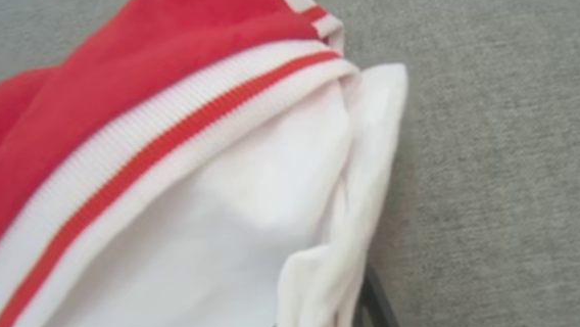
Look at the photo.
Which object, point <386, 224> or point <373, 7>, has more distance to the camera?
Point <373, 7>
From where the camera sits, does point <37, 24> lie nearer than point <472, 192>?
No
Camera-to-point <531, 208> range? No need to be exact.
11 cm
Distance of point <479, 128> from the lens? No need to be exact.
12 cm
